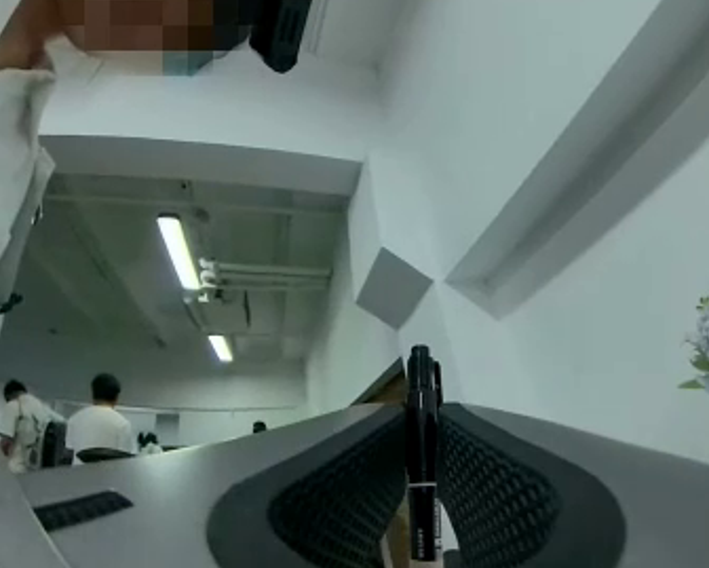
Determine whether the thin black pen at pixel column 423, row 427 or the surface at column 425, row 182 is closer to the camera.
the thin black pen at pixel column 423, row 427
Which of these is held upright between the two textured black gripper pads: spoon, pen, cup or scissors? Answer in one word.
Pen
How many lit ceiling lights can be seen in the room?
There are two lit ceiling lights.
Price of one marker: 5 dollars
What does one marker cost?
One marker costs 5 dollars.
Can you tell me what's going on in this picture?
A gripper with textured black pads holds a black marker or pen upright in a white-walled room, with a person close by on the left and others in the background.
